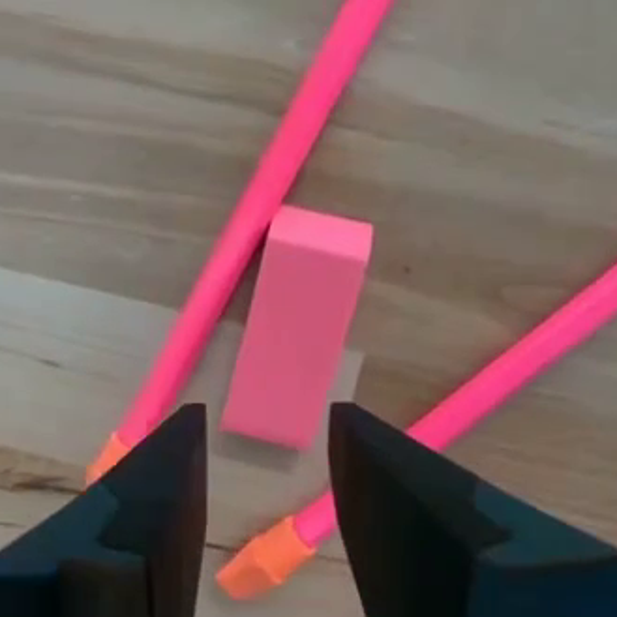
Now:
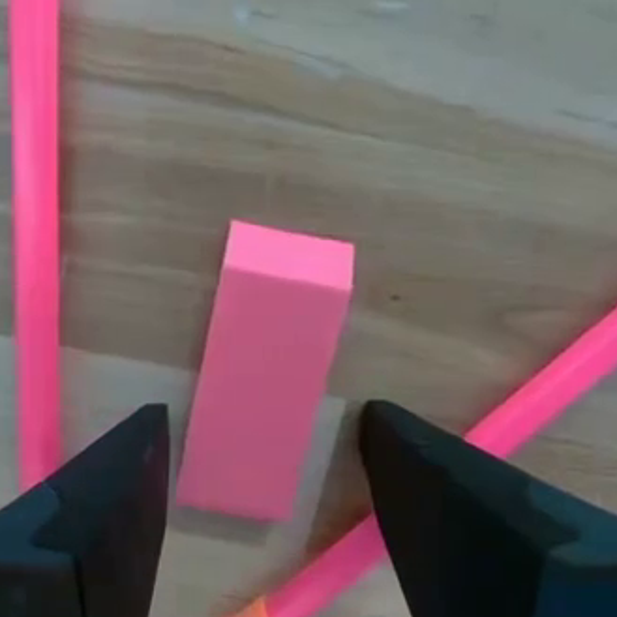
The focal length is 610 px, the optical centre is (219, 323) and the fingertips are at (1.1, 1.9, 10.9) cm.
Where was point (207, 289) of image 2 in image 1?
[255, 259]
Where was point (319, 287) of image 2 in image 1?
[342, 260]
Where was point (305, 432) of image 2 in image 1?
[328, 379]
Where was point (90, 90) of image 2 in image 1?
[171, 100]
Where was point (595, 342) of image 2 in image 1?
[569, 314]
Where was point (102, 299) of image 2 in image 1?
[174, 264]
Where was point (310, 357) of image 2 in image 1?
[332, 318]
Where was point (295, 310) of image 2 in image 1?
[323, 273]
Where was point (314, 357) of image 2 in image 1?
[335, 318]
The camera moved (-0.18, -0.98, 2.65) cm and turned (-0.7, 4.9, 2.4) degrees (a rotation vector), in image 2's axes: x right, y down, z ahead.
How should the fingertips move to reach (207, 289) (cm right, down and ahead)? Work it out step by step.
Same point in image 1: (255, 259)
Lens distortion: small
Without the rotation = (255, 259) rotated by (0.7, -4.9, -2.4) degrees = (200, 251)
Disparity in y = 251 - 289 = -38 px
Pixels from centre = 251 - 323 = -72 px
Depth = (focal length · move down - pixels from centre · move ahead) / disparity = (610 · (-0.98) - (-72) · 2.65) / (-38) = (-597.8 - (-190.8)) / (-38) = -407 / (-38) = 10.7 cm
Right of the camera = (x - centre x) · depth / focal length = (207 - 219) · 10.7 / 610 = -0.2 cm
Down from the camera = (y - centre y) · depth / focal length = (289 - 323) · 10.7 / 610 = -0.6 cm
From the fingertips = (right, down, depth) - fingertips = (-0.2, -0.6, 10.7) - (1.1, 1.9, 10.9) = (-1.3, -2.5, -0.2) cm
Would closing now pinch that exact spot? no
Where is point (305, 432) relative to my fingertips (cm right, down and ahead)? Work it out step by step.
Same point in image 1: (328, 379)
Lens distortion: small
Without the rotation = (328, 379) rotated by (0.7, -4.9, -2.4) degrees = (277, 367)
Disparity in y = 367 - 432 = -65 px
Pixels from centre = 367 - 323 = 44 px
Depth = (focal length · move down - pixels from centre · move ahead) / disparity = (610 · (-0.98) - 44 · 2.65) / (-65) = (-597.8 - 116.6) / (-65) = -714.4 / (-65) = 11.0 cm
Right of the camera = (x - centre x) · depth / focal length = (305 - 219) · 11.0 / 610 = 1.6 cm
Down from the camera = (y - centre y) · depth / focal length = (432 - 323) · 11.0 / 610 = 2.0 cm
From the fingertips = (right, down, depth) - fingertips = (1.6, 2.0, 11.0) - (1.1, 1.9, 10.9) = (0.5, 0.1, 0.1) cm
Would closing now pinch that exact spot? yes
